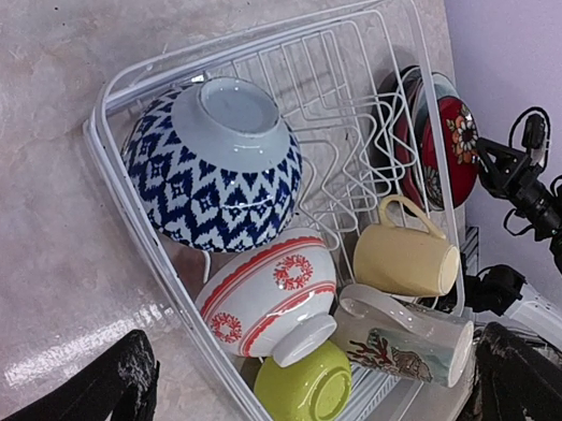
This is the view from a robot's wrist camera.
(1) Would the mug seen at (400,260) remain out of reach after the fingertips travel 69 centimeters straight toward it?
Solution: no
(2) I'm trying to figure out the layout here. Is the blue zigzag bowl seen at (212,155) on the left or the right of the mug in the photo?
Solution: left
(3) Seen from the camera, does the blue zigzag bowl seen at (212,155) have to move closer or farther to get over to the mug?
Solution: farther
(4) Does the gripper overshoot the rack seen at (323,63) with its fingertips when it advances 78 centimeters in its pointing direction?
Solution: yes
